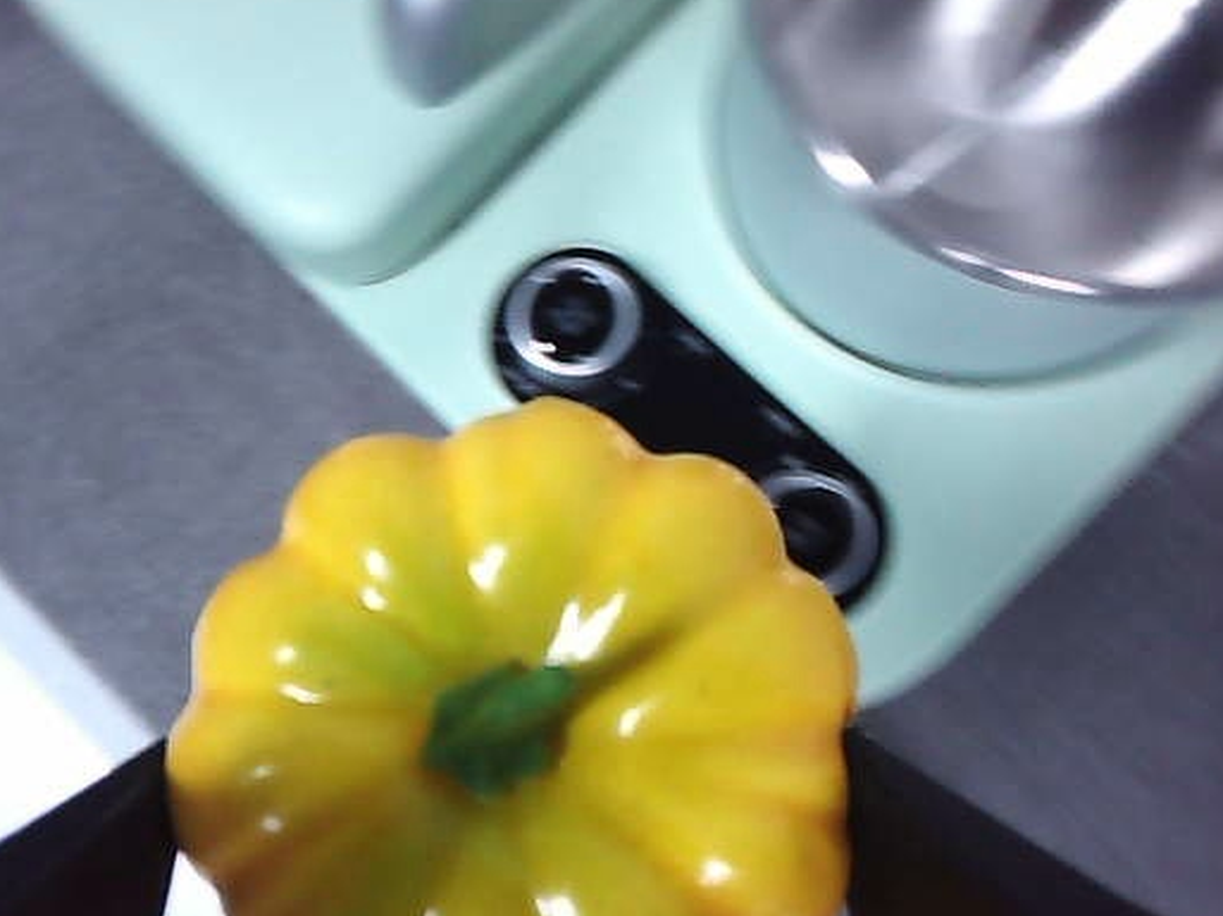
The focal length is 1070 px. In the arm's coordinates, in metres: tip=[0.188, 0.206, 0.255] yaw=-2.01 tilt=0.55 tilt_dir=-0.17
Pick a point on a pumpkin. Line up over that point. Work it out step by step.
Pumpkin: at (513, 740)
Where the gripper would land: (511, 772)
Gap right in the image ~ 0.002 m
Gap up in the image ~ 0.004 m
Image right, in the arm's axes = (cos(yaw), sin(yaw)) = (cos(-2.01), sin(-2.01)) = (-0.425, -0.905)
Image up, in the arm's axes = (-sin(yaw), cos(yaw)) = (0.905, -0.425)
Move = gap right * image right + gap up * image up = 0.002 * (-0.425, -0.905) + 0.004 * (0.905, -0.425) = (0.003, -0.004) m
Goal = tip + move = (0.188, 0.206) + (0.003, -0.004) = (0.191, 0.202) m
Length of the move = sqrt(0.003**2 + (-0.004)**2) = 0.005 m
Lined up to begin with (within 0.02 m)? 0.005 < 0.02, so yes
